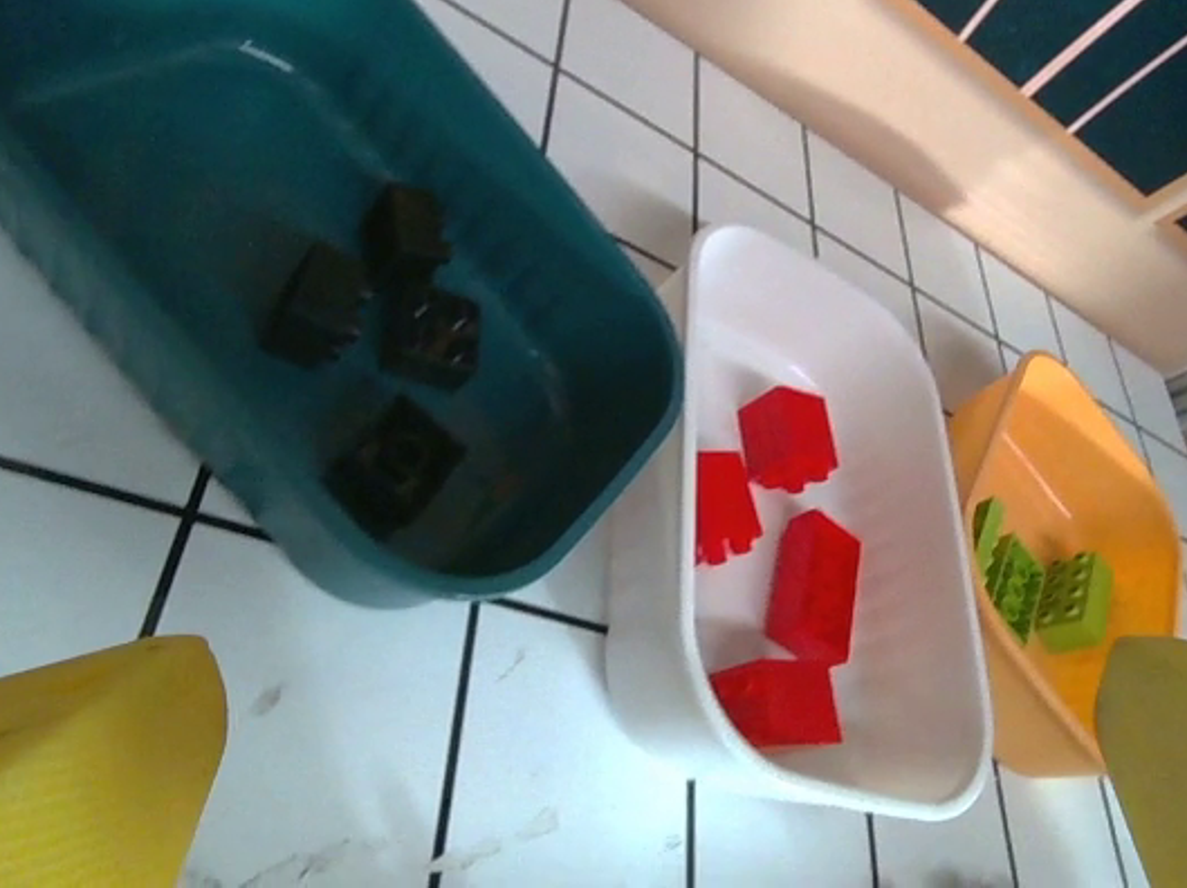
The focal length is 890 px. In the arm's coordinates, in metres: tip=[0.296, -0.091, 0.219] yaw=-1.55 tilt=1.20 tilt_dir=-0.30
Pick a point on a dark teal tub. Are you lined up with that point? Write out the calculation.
Dark teal tub: at (135, 61)
Going straight down, the gripper lands at: (154, 859)
Offset right in the image ≈ -0.085 m
Offset up in the image ≈ 0.246 m
Image right, in the arm's axes = (cos(yaw), sin(yaw)) = (cos(-1.55), sin(-1.55)) = (0.021, -1.000)
Image up, in the arm's axes = (-sin(yaw), cos(yaw)) = (1.000, 0.021)
Move = offset right × image right + offset up × image up = -0.085 × (0.021, -1.000) + 0.246 × (1.000, 0.021) = (0.244, 0.090) m
Target = tip + move = (0.296, -0.091) + (0.244, 0.090) = (0.540, -0.001) m
Length of the move = √(0.244² + 0.090²) = 0.260 m
Lined up (within 0.02 m)? 0.260 ≥ 0.02, so no
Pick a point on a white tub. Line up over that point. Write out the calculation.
White tub: at (918, 487)
Going straight down, the gripper lands at: (154, 859)
Offset right in the image ≈ 0.282 m
Offset up in the image ≈ 0.171 m
Image right, in the arm's axes = (cos(yaw), sin(yaw)) = (cos(-1.55), sin(-1.55)) = (0.021, -1.000)
Image up, in the arm's axes = (-sin(yaw), cos(yaw)) = (1.000, 0.021)
Move = offset right × image right + offset up × image up = 0.282 × (0.021, -1.000) + 0.171 × (1.000, 0.021) = (0.177, -0.278) m
Target = tip + move = (0.296, -0.091) + (0.177, -0.278) = (0.473, -0.369) m
Length of the move = √(0.177² + (-0.278)²) = 0.330 m
Lined up to begin with (within 0.02 m)? 0.330 ≥ 0.02, so no
